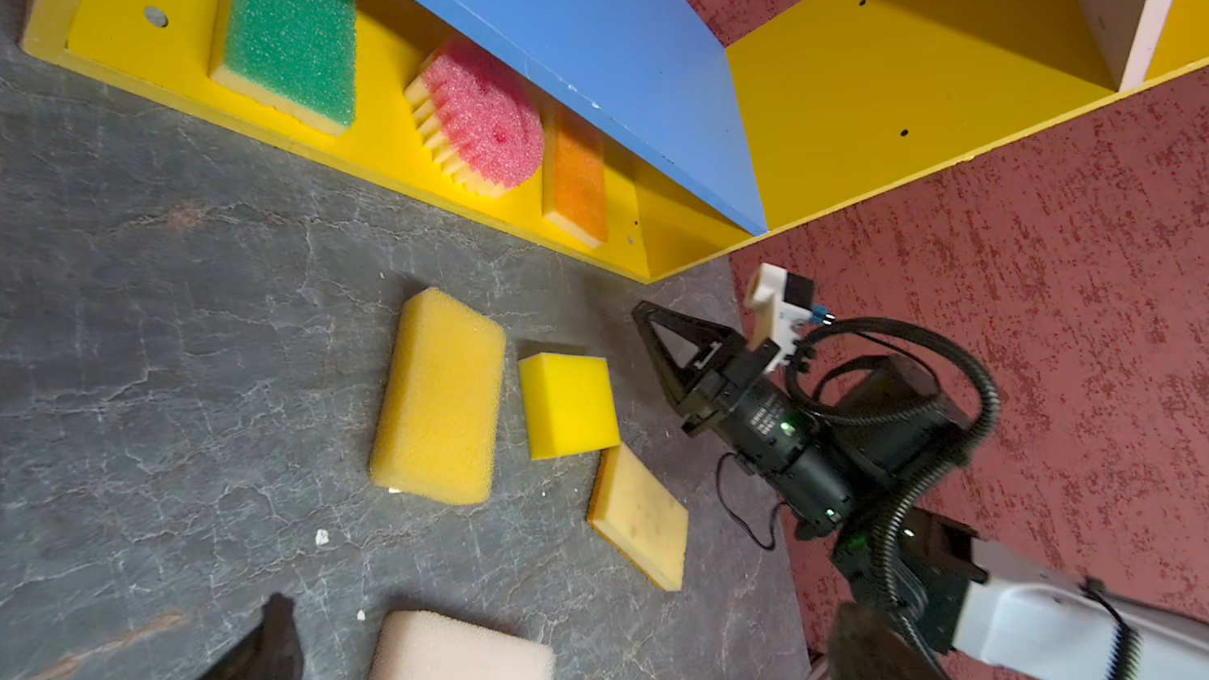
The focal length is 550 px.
1. To help a person at the camera spot the bright yellow sponge at (x=433, y=455), should I tell them it's right or left of the golden rectangular foam sponge at (x=639, y=516)?
left
2. Suppose I rotate this shot 90° counterclockwise to make it portrait. Will the bright yellow sponge at (x=433, y=455) sit higher or lower in the frame than the golden rectangular foam sponge at (x=639, y=516)?
lower
